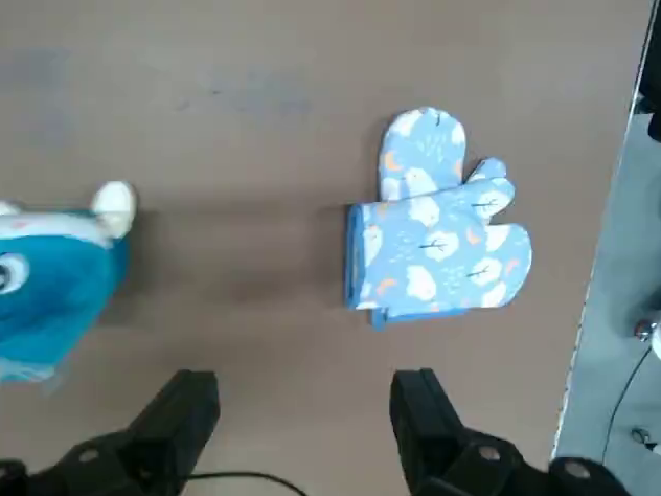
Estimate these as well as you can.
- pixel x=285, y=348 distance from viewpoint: 510 mm
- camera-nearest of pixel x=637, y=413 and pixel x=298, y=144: pixel x=298, y=144
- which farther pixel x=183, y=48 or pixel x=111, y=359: pixel x=111, y=359
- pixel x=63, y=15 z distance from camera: 363 mm
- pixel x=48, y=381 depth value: 443 mm
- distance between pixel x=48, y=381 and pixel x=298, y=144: 380 mm
